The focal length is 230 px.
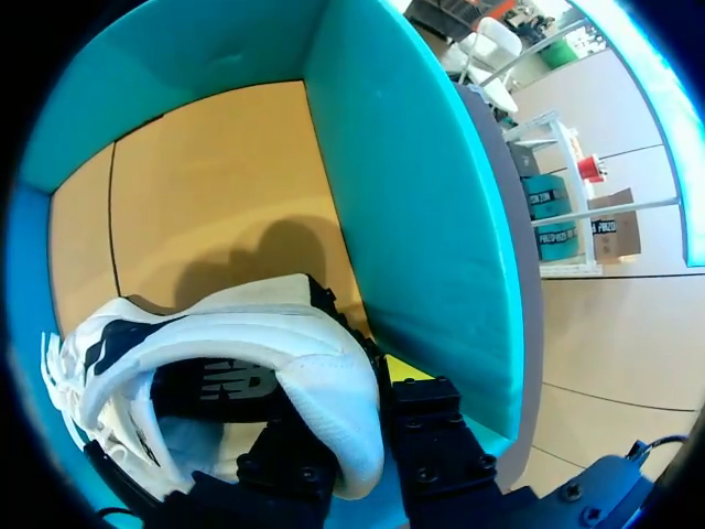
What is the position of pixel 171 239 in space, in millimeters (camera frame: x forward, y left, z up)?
(130, 151, 24)

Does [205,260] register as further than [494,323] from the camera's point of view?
Yes

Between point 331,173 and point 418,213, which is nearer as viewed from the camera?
point 418,213

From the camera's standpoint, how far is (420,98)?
69 mm

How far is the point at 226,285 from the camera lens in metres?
0.15

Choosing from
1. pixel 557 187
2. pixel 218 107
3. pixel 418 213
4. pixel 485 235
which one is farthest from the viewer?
pixel 557 187

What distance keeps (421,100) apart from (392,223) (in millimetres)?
63

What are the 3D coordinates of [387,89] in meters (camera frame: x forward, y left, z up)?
(0.081, -0.009, 0.082)

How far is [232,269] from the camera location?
0.494 feet

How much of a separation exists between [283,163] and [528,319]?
383 mm

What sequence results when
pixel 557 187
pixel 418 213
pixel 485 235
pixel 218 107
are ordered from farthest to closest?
pixel 557 187 > pixel 218 107 > pixel 418 213 > pixel 485 235

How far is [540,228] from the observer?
96.7cm

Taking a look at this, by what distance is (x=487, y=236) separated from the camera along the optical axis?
0.220 ft

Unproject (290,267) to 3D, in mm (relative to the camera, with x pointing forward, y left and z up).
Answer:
(168, 58, 3)

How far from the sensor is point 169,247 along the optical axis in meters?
0.13

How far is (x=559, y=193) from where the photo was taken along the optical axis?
882 mm

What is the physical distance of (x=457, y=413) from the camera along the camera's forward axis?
0.07 meters

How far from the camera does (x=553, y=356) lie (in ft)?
4.09

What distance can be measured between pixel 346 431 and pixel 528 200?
133.7 centimetres

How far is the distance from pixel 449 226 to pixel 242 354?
0.09 meters

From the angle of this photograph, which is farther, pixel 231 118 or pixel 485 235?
pixel 231 118

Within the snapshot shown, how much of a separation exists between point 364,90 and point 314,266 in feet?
0.42

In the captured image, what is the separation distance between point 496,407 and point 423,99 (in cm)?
13.0
